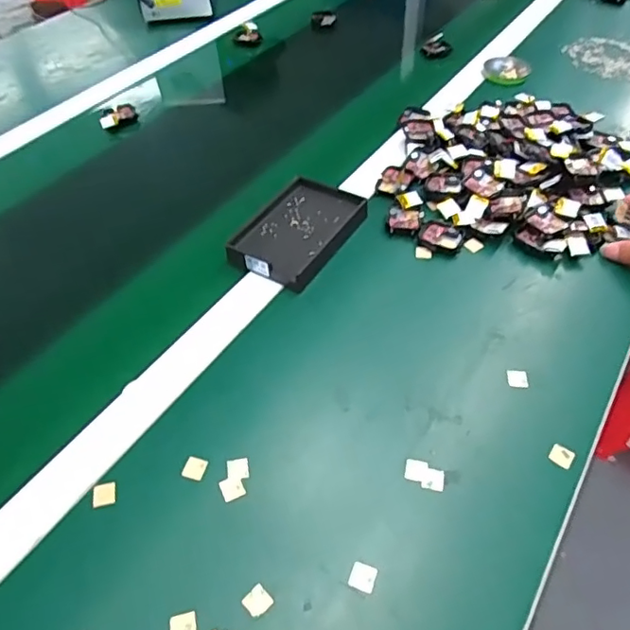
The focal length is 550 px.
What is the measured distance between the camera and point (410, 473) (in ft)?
1.338

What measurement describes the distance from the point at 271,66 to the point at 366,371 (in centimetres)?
120.3

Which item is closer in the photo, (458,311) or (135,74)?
(458,311)

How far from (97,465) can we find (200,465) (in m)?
0.080

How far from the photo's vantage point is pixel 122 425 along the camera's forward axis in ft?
1.453

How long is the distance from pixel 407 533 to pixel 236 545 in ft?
0.388

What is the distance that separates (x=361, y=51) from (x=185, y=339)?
4.155 ft

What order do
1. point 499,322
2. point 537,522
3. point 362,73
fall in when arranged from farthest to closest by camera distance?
point 362,73, point 499,322, point 537,522

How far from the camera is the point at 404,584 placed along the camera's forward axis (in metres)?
0.361

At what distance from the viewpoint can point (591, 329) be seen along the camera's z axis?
0.491 meters

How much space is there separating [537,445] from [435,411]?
8.0 cm

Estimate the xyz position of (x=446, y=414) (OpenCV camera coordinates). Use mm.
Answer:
(106, 80, 443)

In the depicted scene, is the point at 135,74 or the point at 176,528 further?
the point at 135,74

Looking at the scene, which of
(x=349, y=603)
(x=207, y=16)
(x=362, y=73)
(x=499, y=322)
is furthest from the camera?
(x=362, y=73)

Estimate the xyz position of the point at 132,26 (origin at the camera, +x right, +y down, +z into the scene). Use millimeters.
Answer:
(-324, -512, 975)

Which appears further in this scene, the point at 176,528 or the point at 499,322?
the point at 499,322

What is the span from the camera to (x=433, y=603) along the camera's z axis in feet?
1.174

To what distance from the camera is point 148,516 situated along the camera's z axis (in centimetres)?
38.9

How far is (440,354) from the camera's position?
48.4cm

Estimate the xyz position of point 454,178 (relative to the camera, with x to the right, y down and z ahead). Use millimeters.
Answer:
(156, -153, 616)

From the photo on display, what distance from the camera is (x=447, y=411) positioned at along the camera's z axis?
0.444 m

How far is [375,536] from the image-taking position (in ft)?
1.241

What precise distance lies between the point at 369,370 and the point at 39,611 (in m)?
0.292
